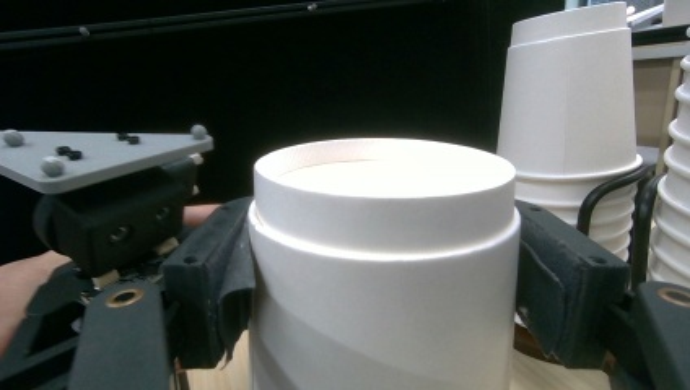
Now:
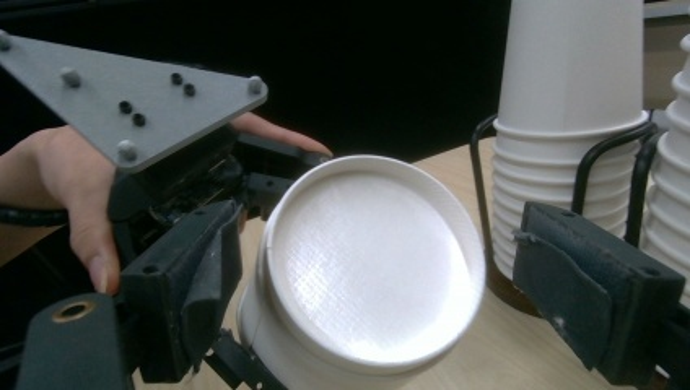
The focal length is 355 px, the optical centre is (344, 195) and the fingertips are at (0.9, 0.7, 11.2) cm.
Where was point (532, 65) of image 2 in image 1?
[531, 110]
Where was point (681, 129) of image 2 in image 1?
[679, 174]
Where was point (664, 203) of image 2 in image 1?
[668, 247]
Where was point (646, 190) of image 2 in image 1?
[650, 234]
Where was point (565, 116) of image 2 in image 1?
[564, 159]
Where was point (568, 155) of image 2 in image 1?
[570, 197]
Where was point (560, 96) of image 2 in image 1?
[559, 140]
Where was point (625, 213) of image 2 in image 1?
[626, 253]
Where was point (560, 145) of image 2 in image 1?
[561, 187]
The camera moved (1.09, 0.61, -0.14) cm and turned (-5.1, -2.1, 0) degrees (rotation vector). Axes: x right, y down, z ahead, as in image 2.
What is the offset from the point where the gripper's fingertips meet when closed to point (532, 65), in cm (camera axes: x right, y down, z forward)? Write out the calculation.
Match in image 1: (531, 110)
Lens distortion: small
Without the rotation = (531, 110) rotated by (5.1, 2.1, 0) degrees = (553, 74)
Disparity in x = 553 − 532 = 21 px
Pixels from centre = 553 − 344 = 209 px
Depth = (focal length × move right − pixels from centre × move ahead) / disparity = (355 × 1.09 − 209 × (-0.14)) / 21 = (386.95 − (-29.26)) / 21 = 416.21 / 21 = 19.8 cm
Right of the camera = (x − centre x) × depth / focal length = (532 − 344) × 19.8 / 355 = 10.5 cm
Down from the camera = (y − centre y) × depth / focal length = (65 − 195) × 19.8 / 355 = -7.3 cm
Offset = (right, down, depth) − fingertips = (10.5, -7.3, 19.8) − (0.9, 0.7, 11.2) = (9.6, -8.0, 8.6) cm
Between the fingers? no
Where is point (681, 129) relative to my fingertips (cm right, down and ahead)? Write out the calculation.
Match in image 1: (679, 174)
Lens distortion: small
Without the rotation = (679, 174) rotated by (5.1, 2.1, 0) degrees = (708, 141)
Disparity in x = 708 − 681 = 27 px
Pixels from centre = 708 − 344 = 364 px
Depth = (focal length × move right − pixels from centre × move ahead) / disparity = (355 × 1.09 − 364 × (-0.14)) / 27 = (386.95 − (-50.96)) / 27 = 437.91 / 27 = 16.2 cm
Right of the camera = (x − centre x) × depth / focal length = (681 − 344) × 16.2 / 355 = 15.4 cm
Down from the camera = (y − centre y) × depth / focal length = (129 − 195) × 16.2 / 355 = -3.0 cm
Offset = (right, down, depth) − fingertips = (15.4, -3.0, 16.2) − (0.9, 0.7, 11.2) = (14.5, -3.7, 5.0) cm
Between the fingers? no
